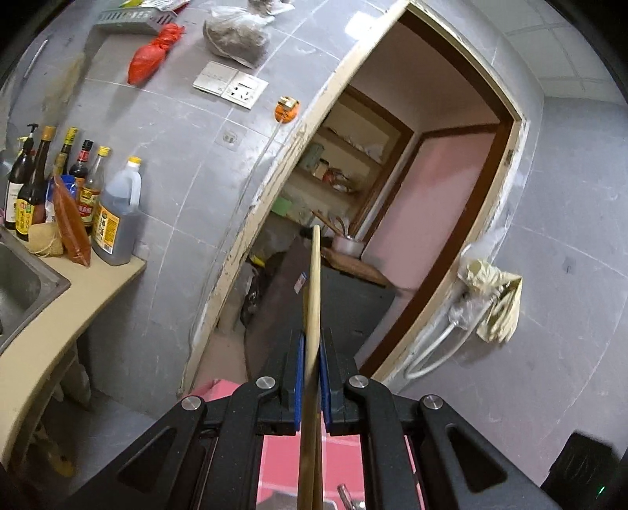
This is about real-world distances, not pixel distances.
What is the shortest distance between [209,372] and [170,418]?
144.6 cm

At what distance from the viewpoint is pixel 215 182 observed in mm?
518

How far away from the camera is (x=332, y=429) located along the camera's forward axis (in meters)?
0.07

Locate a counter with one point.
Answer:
(59, 326)

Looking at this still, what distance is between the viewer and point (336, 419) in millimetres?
67

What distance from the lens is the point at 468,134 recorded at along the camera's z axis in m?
1.11

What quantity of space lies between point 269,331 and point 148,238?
910 mm

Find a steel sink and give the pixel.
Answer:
(20, 290)

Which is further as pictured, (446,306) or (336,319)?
(336,319)

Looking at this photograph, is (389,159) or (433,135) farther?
(389,159)

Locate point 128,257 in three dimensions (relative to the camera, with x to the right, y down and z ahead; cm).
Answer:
(-45.3, -3.9, 47.9)

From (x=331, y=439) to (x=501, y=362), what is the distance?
647mm

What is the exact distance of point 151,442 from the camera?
0.146 feet

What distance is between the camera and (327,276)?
1.08m

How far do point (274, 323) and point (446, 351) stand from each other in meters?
0.86

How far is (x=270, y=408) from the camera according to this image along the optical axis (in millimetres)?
72

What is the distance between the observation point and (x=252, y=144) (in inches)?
19.78

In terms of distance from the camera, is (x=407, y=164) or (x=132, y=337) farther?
(x=407, y=164)

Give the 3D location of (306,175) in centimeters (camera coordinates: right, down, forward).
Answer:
(-2.8, -77.7, 181.3)
